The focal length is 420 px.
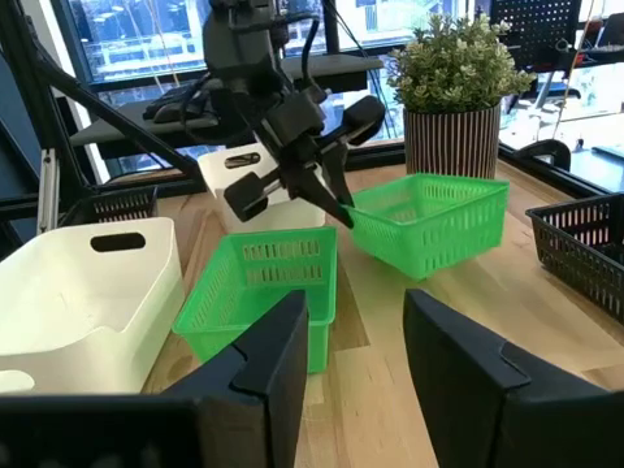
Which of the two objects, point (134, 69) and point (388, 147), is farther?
point (134, 69)

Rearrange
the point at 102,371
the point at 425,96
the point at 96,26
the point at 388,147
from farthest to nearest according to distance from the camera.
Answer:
the point at 96,26 → the point at 388,147 → the point at 425,96 → the point at 102,371

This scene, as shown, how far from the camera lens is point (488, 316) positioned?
1.156ft

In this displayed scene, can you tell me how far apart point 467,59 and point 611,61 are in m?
2.58

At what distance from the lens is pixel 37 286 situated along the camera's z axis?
0.40m

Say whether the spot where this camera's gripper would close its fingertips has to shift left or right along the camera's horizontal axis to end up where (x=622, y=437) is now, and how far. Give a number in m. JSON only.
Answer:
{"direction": "right", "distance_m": 0.017}

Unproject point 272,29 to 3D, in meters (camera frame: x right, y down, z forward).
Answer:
(-0.035, -0.179, 0.370)

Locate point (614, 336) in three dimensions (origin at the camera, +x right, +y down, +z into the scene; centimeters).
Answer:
(22.9, 7.7, 31.4)

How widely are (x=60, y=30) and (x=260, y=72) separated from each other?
10.591 feet

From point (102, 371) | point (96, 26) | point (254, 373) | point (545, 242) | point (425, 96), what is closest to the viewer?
point (254, 373)

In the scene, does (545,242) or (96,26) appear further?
(96,26)

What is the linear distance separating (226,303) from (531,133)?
3.56m

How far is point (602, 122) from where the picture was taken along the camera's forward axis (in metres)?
3.34

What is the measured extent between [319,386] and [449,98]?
396 mm

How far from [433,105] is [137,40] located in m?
3.04

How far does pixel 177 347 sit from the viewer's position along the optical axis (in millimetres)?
361

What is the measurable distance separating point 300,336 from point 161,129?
98.9 cm

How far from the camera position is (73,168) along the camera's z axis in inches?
24.51

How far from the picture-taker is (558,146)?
638mm

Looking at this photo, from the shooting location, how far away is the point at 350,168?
2.463ft

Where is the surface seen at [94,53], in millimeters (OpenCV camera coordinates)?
(-1538, -1272, 2991)

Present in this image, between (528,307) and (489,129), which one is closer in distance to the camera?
(528,307)

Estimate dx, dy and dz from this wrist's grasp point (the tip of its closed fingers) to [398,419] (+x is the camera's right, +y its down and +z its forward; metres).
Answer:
(0.043, 0.100, 0.161)

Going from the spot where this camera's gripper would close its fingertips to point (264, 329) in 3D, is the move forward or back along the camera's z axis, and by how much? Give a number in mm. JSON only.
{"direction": "back", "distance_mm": 29}

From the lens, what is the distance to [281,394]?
0.07 metres

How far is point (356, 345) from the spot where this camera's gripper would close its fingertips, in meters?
0.24

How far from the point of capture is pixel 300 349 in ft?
0.28
